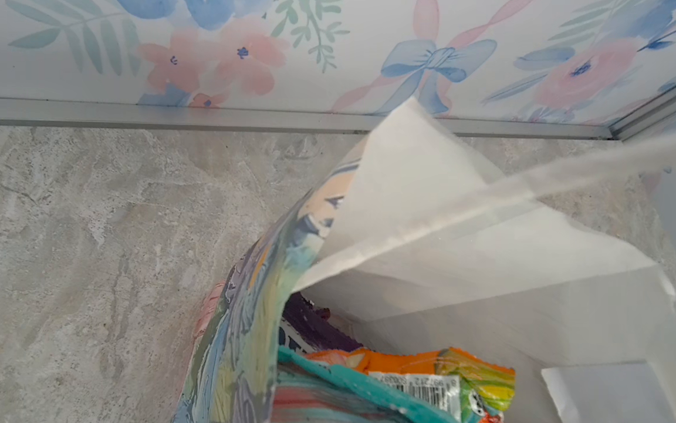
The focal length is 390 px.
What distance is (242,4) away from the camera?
1.152 feet

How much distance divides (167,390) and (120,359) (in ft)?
0.147

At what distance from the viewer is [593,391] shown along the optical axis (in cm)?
19.2

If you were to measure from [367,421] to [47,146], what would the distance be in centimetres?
34.2

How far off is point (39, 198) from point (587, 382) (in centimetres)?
38.4

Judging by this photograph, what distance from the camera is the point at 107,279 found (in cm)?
29.7

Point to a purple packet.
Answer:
(310,328)

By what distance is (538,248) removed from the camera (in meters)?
0.184

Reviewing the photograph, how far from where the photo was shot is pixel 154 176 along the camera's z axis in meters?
0.355

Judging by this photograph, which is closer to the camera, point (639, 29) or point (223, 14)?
point (223, 14)

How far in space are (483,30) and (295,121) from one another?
0.737 ft

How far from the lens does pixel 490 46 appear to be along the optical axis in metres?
0.528

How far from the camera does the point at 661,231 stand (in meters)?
0.750

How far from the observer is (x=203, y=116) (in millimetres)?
420

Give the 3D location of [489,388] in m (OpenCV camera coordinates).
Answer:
(0.061, 0.069, 0.173)

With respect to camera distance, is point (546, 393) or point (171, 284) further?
point (171, 284)

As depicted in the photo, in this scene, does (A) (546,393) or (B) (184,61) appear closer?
(A) (546,393)

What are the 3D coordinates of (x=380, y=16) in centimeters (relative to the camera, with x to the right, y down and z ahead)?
(3.6, -17.7, 42.3)
